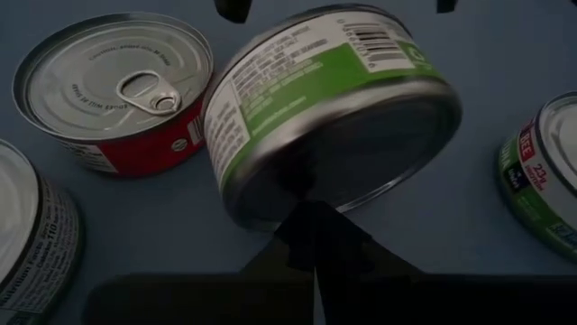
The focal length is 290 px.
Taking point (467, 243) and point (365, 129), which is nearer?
point (365, 129)

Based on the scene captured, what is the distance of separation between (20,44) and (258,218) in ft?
0.667

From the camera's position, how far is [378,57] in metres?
0.069

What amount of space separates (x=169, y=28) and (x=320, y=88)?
0.120 m

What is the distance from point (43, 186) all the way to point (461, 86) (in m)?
0.228

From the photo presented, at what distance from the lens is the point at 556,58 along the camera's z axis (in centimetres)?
21.5

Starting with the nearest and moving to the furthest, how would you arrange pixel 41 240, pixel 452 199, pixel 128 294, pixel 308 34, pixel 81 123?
pixel 128 294
pixel 308 34
pixel 41 240
pixel 81 123
pixel 452 199

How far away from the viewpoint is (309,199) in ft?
0.334

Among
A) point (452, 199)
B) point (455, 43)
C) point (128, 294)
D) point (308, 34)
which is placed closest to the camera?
point (128, 294)

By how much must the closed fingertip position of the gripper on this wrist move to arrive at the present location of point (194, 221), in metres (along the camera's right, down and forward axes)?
(-0.053, 0.006, 0.021)

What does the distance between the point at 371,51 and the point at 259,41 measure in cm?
2.9

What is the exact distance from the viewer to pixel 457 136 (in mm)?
168

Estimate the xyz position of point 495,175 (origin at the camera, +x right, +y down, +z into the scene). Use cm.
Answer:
(11.0, 0.6, 15.5)

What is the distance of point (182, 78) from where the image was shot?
0.135m

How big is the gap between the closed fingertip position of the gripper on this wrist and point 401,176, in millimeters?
37

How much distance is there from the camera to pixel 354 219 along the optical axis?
0.136m

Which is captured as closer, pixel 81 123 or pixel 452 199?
pixel 81 123

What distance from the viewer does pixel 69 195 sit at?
0.434 feet

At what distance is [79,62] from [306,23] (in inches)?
4.76

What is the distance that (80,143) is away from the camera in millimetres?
116

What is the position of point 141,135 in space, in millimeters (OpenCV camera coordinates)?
(-61, -12, 119)

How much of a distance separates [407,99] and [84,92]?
0.133 meters

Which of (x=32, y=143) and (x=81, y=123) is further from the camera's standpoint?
(x=32, y=143)

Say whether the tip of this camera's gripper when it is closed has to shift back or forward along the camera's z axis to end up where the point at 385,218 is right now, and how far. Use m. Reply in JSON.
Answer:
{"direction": "forward", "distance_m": 0.028}

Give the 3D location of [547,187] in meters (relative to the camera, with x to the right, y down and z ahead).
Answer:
(0.111, 0.010, 0.125)

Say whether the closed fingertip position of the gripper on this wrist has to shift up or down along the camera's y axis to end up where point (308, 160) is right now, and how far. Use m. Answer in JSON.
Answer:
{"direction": "up", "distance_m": 0.020}

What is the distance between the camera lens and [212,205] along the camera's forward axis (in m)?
0.135
